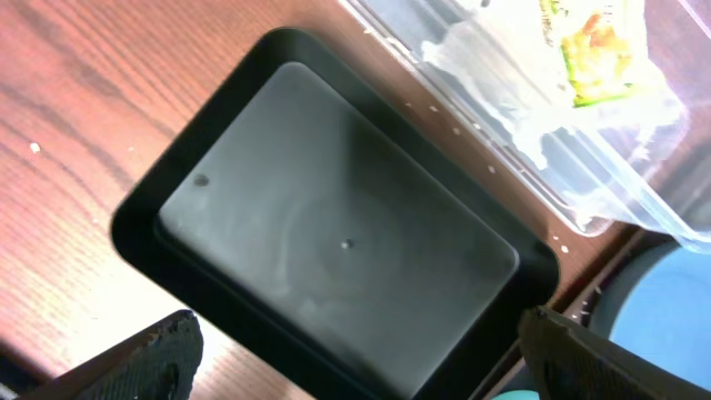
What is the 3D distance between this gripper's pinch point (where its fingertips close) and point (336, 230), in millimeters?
183

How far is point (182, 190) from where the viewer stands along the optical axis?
0.861 ft

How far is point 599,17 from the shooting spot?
0.23 metres

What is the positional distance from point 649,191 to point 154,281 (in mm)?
292

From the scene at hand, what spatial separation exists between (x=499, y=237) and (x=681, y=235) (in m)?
0.11

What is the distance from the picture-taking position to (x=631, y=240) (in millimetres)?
301

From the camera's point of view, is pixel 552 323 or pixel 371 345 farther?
pixel 371 345

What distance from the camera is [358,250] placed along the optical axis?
280mm

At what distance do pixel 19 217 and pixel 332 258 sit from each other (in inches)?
8.82

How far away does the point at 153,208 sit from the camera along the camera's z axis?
0.25 metres

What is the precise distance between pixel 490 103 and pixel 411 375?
221 mm

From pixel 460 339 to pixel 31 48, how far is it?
0.38 metres

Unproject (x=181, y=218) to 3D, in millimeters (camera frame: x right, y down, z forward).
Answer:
(-130, 13, 264)

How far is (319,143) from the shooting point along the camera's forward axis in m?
0.27

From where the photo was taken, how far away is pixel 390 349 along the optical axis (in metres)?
0.29

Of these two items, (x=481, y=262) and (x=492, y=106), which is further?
(x=481, y=262)

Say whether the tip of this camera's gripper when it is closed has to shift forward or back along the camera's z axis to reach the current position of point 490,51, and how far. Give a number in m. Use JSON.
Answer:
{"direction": "forward", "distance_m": 0.098}

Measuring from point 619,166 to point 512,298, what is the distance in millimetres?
138

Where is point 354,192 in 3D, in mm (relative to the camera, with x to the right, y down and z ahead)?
(-3, -6, 277)

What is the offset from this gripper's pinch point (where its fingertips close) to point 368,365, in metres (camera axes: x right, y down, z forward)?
(0.009, 0.097, 0.192)

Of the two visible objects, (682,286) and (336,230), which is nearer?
(336,230)

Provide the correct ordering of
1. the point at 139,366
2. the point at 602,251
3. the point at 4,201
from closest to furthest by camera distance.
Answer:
the point at 139,366, the point at 4,201, the point at 602,251

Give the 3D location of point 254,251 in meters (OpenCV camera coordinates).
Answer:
(-0.078, 0.038, 0.271)

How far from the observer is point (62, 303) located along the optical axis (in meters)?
0.26

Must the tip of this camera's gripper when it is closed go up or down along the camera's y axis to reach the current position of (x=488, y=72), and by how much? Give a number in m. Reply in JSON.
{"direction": "up", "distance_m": 0.112}

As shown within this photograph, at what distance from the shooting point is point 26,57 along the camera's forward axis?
24.6 cm

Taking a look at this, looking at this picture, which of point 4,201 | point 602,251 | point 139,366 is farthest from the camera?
point 602,251
